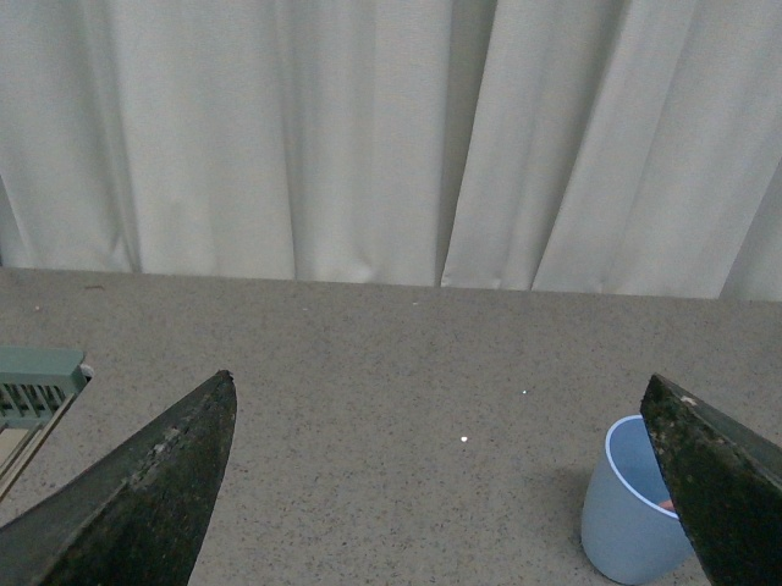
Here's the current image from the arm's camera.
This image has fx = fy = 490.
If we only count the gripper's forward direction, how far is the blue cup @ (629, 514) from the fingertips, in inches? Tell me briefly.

Roughly 4.6 inches ahead of the tips.

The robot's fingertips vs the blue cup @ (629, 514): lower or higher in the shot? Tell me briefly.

The robot's fingertips are higher in the shot.

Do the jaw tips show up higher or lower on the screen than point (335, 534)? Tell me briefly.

In the picture, the jaw tips appear higher than point (335, 534).

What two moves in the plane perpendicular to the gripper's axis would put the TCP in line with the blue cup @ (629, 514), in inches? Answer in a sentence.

Move the gripper 5.5 inches right and 7.8 inches down.

